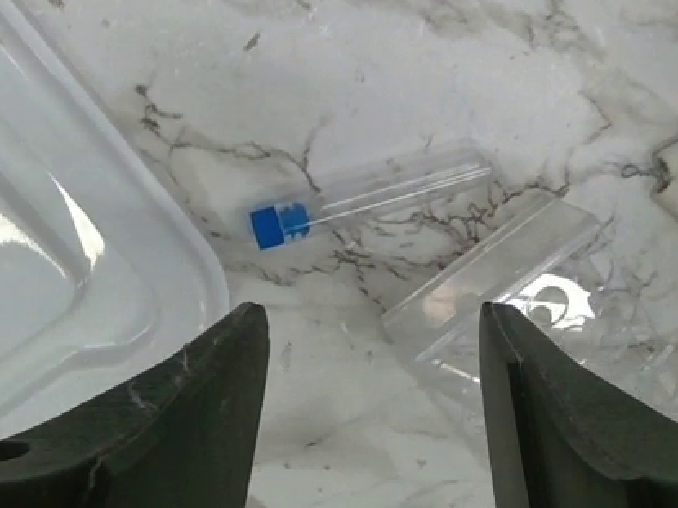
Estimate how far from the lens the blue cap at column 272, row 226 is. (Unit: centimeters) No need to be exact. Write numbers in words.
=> twenty-two centimetres
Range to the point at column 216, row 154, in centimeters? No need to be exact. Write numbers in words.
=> twenty-two centimetres
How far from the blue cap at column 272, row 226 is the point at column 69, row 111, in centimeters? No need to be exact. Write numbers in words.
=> seven centimetres
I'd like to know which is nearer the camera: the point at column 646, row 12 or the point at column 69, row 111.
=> the point at column 69, row 111
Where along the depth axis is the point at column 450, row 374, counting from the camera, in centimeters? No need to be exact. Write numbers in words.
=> twenty-six centimetres
